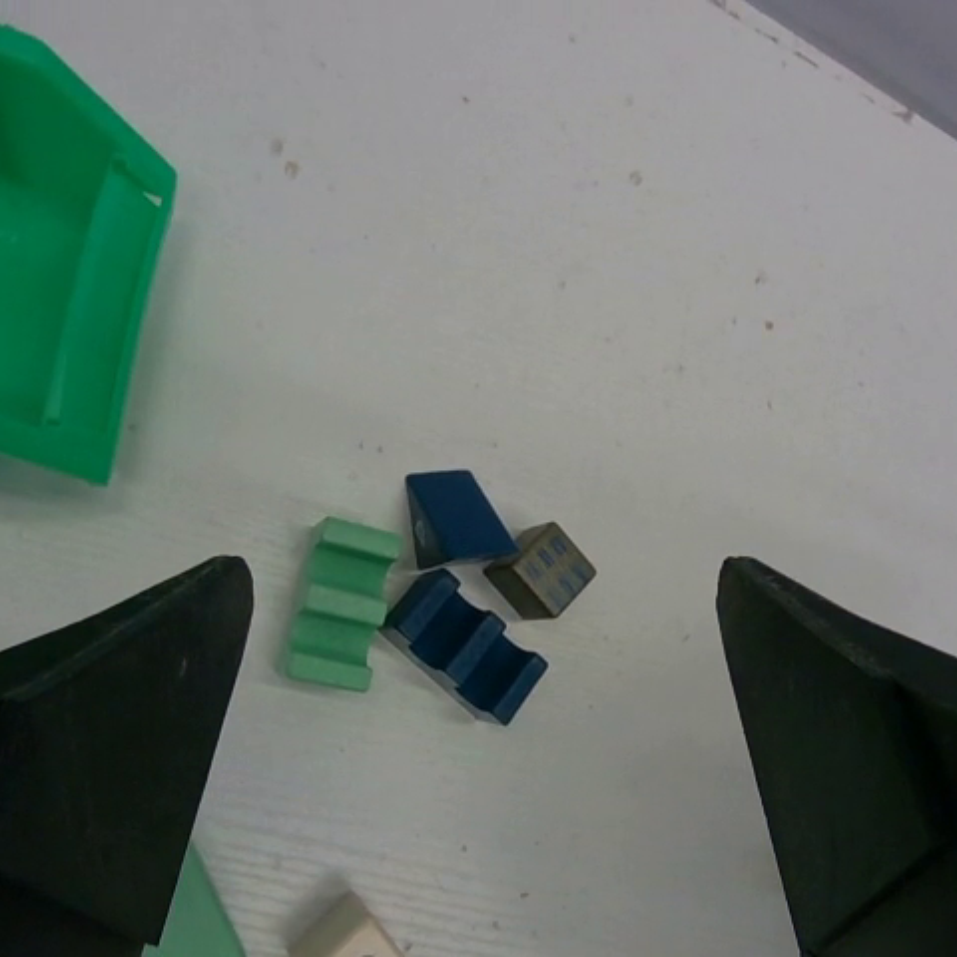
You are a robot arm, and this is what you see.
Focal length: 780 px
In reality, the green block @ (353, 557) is 2.9 centimetres wide.
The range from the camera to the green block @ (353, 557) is 29.6 centimetres.
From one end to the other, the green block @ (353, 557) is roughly 5.9 centimetres.
